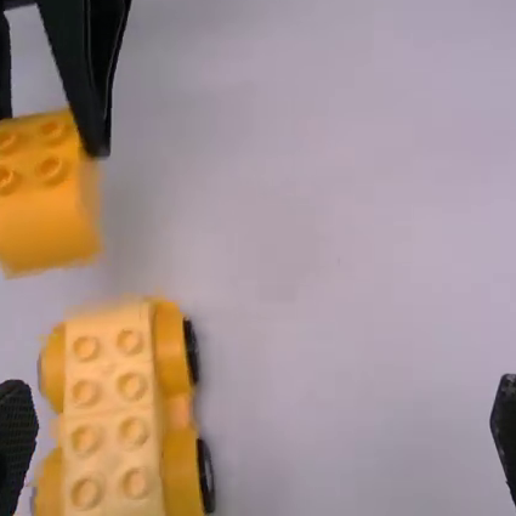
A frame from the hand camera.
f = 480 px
Prompt: How far ahead of the fingertips, in the direction they point, is the held block?
Response: 7.1 cm

Prompt: In the gripper's frame, what is the left/right and up/down move toward the held block?
Response: left: 6.8 cm, up: 1.7 cm

